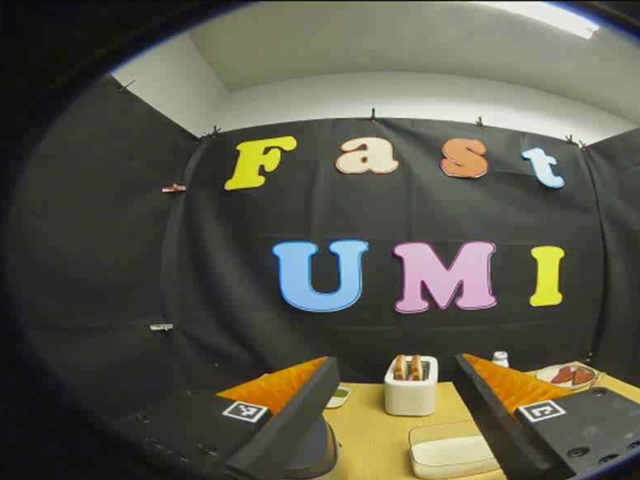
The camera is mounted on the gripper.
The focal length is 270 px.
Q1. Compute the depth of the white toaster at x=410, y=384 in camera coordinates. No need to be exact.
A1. 51 cm

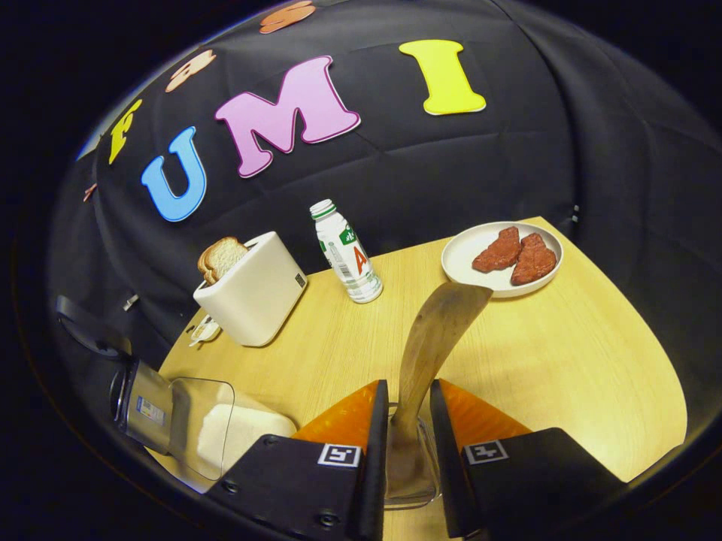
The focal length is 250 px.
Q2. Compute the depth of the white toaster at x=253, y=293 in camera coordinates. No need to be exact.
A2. 42 cm

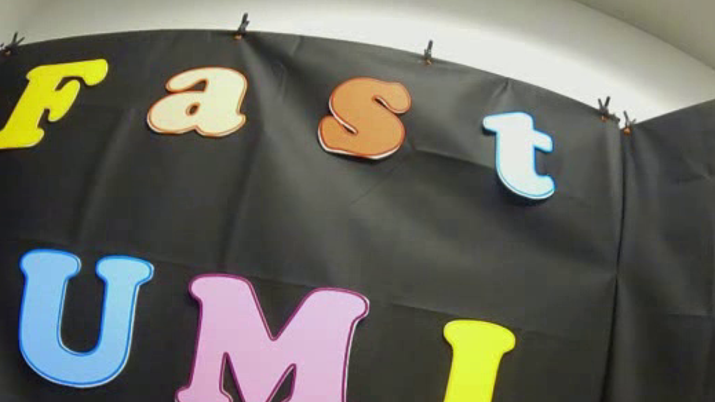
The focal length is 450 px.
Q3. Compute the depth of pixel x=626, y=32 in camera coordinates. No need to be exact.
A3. 177 cm

